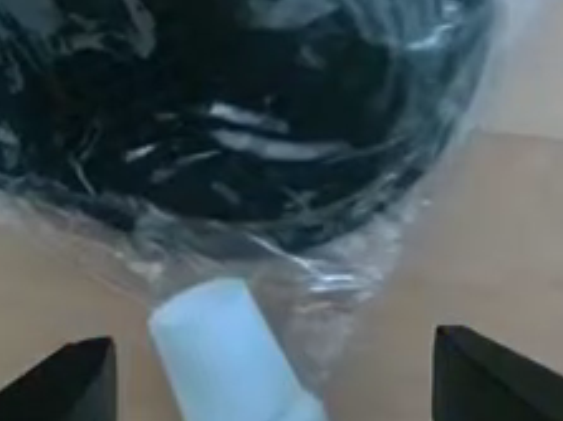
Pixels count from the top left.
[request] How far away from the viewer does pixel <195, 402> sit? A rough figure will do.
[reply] 0.11 metres
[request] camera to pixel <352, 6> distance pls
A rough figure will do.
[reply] 0.12 metres
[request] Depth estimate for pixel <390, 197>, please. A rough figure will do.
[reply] 0.13 metres
